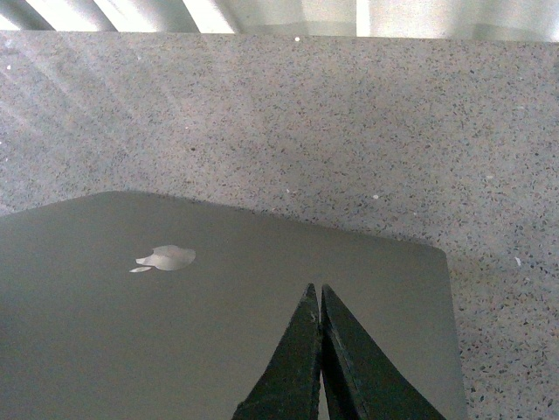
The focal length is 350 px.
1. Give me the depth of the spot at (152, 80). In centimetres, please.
40.7 centimetres
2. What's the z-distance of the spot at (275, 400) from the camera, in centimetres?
6.0 centimetres
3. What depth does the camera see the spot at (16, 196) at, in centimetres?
38.7 centimetres
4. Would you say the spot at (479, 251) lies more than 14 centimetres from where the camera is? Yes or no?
yes
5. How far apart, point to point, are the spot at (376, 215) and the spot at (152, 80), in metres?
0.306 metres
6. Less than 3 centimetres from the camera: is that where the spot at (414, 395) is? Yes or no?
no
